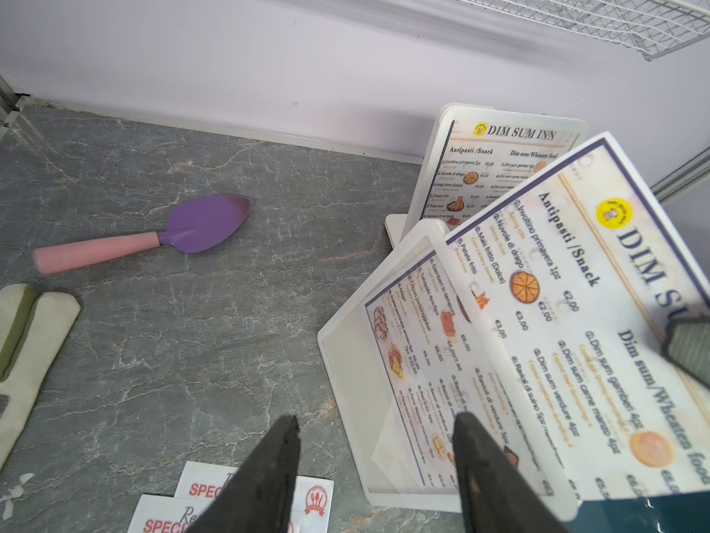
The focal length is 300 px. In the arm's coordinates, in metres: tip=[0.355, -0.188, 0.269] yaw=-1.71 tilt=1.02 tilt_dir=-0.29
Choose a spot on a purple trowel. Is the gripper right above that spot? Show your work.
Purple trowel: pixel (205, 220)
Spot straight below the gripper: (308, 446)
Error right in the image ~ -0.157 m
Error up in the image ~ 0.233 m
Image right, in the arm's axes = (cos(yaw), sin(yaw)) = (cos(-1.71), sin(-1.71)) = (-0.139, -0.990)
Image up, in the arm's axes = (-sin(yaw), cos(yaw)) = (0.990, -0.139)
Move = error right * image right + error up * image up = -0.157 * (-0.139, -0.990) + 0.233 * (0.990, -0.139) = (0.252, 0.123) m
New position = tip + move = (0.355, -0.188) + (0.252, 0.123) = (0.607, -0.065) m
Distance to move = sqrt(0.252**2 + 0.123**2) = 0.280 m
Lined up (within 0.02 m)? 0.280 >= 0.02, so no
